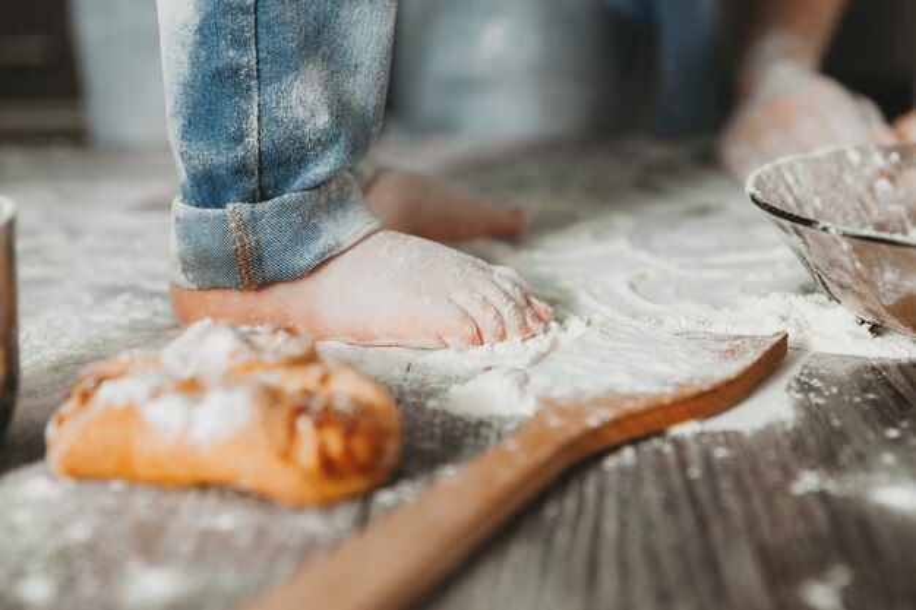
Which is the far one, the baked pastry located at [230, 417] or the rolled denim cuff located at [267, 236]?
The rolled denim cuff, by depth.

